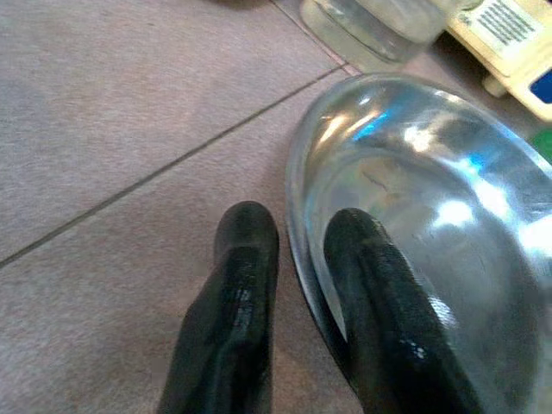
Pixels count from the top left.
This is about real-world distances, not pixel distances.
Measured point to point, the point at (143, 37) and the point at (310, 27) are 0.100 m apart.
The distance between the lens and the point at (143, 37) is 0.147 m.
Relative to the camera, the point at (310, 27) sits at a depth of 0.203 m.
